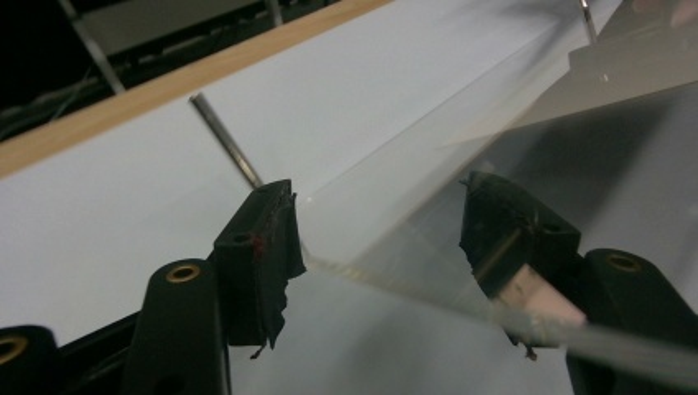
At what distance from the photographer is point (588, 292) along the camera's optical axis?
0.07m

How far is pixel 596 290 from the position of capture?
0.06m

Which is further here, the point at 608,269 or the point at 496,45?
the point at 496,45

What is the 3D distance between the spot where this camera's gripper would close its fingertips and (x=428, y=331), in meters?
0.06

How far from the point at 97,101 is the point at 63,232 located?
1.78 m

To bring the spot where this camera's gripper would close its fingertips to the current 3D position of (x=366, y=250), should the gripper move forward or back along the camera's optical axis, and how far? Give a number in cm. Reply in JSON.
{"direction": "forward", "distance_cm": 4.9}

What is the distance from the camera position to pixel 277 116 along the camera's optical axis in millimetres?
246

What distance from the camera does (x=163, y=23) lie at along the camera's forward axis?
57.90 inches

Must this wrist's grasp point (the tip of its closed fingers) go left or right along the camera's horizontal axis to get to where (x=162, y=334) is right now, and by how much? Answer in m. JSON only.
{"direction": "left", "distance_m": 0.039}

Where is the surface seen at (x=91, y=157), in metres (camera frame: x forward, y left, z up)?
(0.234, 0.170, 0.027)

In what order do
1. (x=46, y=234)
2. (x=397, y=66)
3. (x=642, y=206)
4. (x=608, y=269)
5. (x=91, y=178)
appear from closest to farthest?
1. (x=608, y=269)
2. (x=642, y=206)
3. (x=46, y=234)
4. (x=91, y=178)
5. (x=397, y=66)

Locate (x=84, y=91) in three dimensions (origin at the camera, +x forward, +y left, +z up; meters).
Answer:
(1.659, 1.238, 0.499)

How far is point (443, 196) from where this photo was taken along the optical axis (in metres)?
0.18

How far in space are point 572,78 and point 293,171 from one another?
19.9 centimetres

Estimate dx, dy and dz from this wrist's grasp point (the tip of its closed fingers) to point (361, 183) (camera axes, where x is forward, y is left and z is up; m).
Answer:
(0.080, 0.003, 0.010)

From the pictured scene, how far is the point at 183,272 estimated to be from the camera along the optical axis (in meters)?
0.07

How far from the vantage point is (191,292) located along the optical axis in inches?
2.52

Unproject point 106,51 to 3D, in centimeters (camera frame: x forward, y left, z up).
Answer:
(139.4, 95.6, 57.5)

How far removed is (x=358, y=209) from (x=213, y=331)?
0.416 ft

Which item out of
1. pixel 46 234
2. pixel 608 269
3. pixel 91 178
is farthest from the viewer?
pixel 91 178

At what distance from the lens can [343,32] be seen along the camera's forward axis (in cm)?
33.5

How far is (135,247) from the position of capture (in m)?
0.17

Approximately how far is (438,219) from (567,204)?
60 millimetres

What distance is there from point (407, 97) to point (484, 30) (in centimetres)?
12.6

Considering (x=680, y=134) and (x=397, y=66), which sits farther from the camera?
(x=397, y=66)

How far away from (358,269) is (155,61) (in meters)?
2.10

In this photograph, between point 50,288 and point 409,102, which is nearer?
point 50,288
